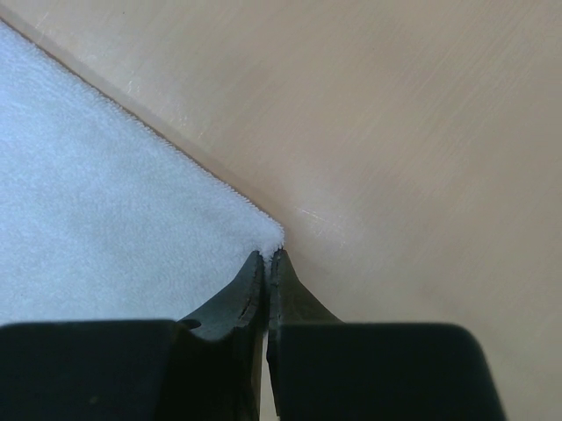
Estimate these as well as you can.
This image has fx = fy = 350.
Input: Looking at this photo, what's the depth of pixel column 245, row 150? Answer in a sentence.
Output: The depth of pixel column 245, row 150 is 0.149 m.
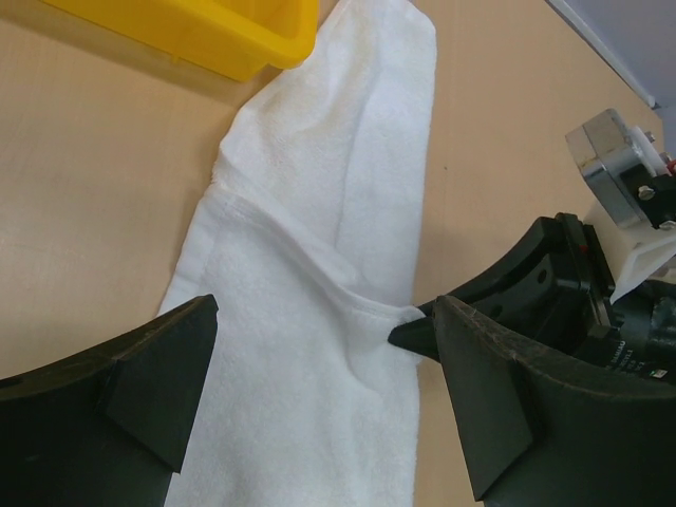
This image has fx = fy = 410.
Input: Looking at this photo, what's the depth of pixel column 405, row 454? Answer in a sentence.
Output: The depth of pixel column 405, row 454 is 0.302 m.
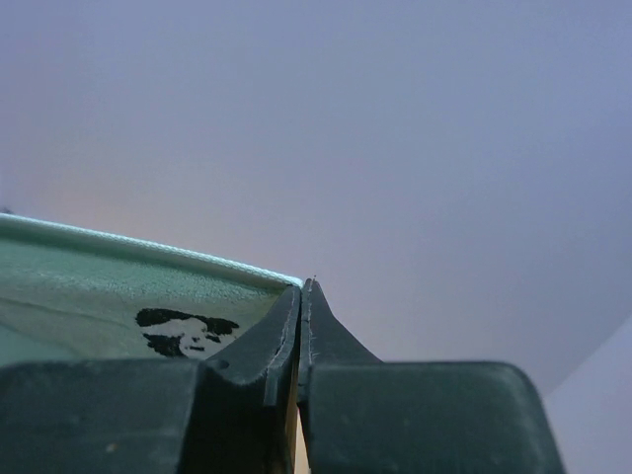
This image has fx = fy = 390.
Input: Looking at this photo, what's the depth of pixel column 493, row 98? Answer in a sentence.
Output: The depth of pixel column 493, row 98 is 0.503 m.
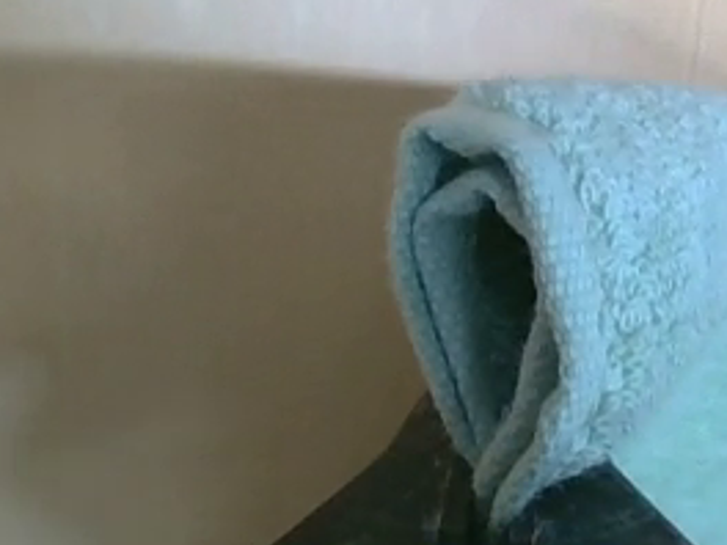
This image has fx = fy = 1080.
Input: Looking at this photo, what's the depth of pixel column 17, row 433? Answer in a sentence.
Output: The depth of pixel column 17, row 433 is 0.186 m.
